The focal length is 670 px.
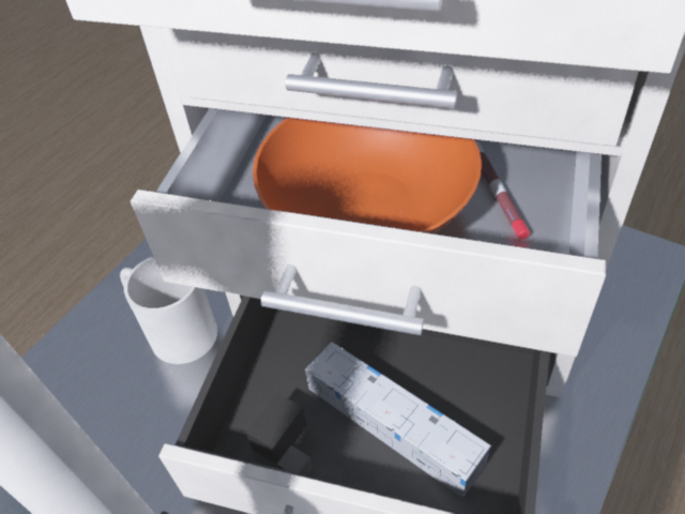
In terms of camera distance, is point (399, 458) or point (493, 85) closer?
point (493, 85)

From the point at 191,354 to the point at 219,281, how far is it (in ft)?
0.888

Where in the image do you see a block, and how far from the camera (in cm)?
(295, 462), 63.7 cm

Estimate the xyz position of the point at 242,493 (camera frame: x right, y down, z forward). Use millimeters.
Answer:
(-89, 209, 595)

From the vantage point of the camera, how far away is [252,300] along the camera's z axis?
2.348 feet

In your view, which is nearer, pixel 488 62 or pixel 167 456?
pixel 488 62

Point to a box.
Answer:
(398, 419)

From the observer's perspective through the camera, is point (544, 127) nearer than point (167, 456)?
Yes

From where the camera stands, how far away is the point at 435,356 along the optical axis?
730 mm

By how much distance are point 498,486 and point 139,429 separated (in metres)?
0.374

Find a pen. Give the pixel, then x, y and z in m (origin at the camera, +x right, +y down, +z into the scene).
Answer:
(502, 196), at (0.133, -0.050, 0.560)

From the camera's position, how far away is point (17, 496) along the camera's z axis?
317 millimetres

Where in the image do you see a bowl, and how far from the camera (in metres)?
(366, 174), 0.598 metres

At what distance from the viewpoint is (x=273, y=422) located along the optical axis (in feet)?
2.128

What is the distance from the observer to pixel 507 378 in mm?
706

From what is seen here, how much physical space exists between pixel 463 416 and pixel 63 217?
1.951 metres

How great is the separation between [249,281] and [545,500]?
0.364 metres

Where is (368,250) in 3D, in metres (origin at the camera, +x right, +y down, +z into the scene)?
(0.017, -0.005, 0.442)

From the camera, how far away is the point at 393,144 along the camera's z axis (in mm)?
604

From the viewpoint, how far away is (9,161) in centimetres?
250.6

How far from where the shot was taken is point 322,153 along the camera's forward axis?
0.602 metres
